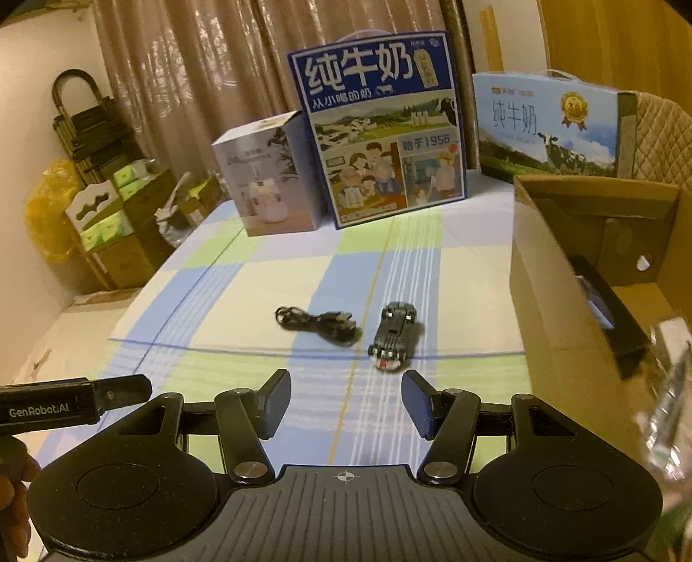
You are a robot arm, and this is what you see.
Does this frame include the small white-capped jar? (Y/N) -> N
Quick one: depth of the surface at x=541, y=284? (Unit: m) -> 0.194
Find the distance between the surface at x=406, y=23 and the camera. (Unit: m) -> 0.935
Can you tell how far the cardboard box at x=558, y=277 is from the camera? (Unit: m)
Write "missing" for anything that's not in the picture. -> 0.156
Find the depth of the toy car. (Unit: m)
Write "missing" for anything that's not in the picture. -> 0.284
